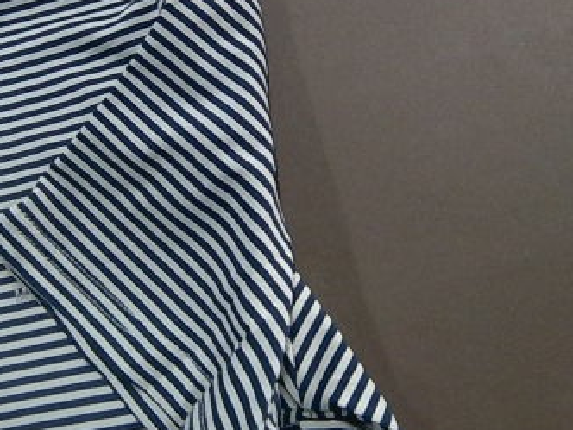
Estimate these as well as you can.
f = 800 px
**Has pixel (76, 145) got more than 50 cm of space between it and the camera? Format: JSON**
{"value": false}

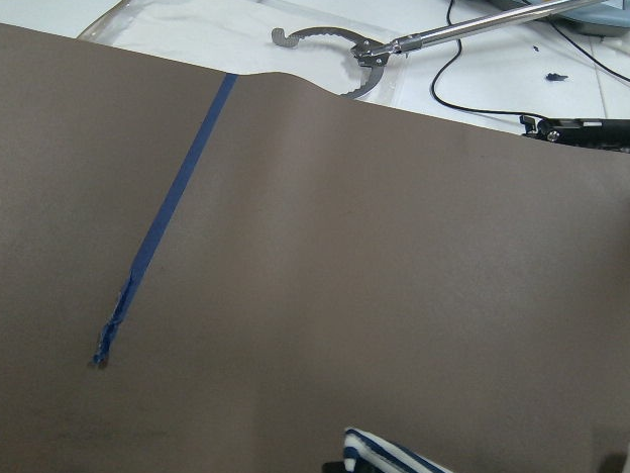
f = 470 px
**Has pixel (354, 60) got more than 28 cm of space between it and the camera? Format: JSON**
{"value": true}

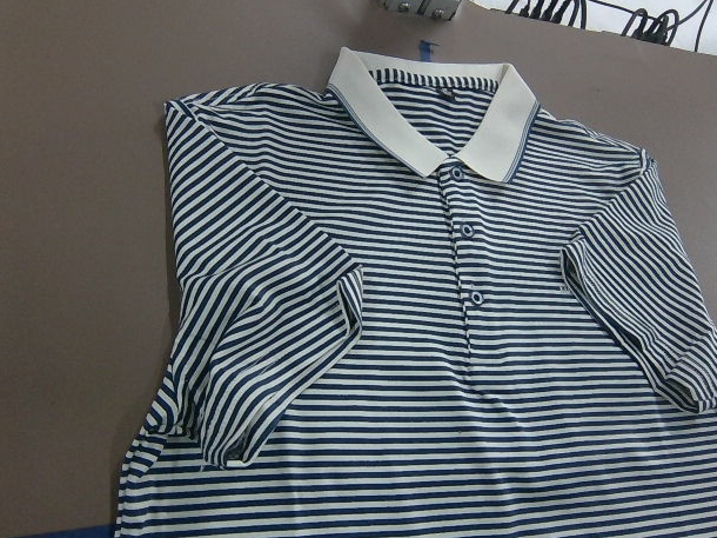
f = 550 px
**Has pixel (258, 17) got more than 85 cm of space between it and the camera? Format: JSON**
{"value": false}

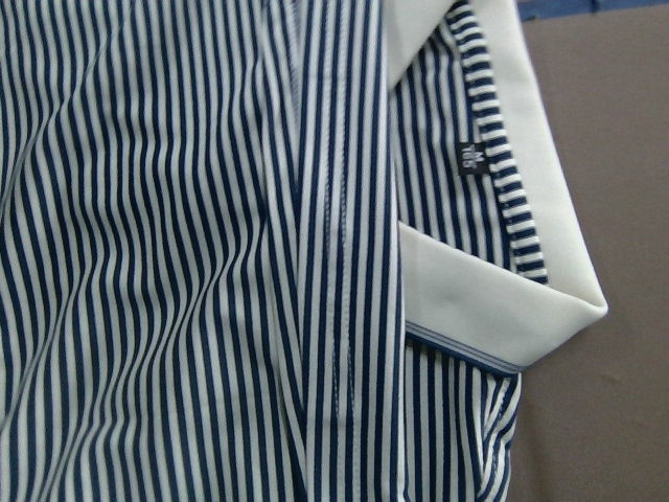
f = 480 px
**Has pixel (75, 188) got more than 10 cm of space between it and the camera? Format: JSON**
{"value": true}

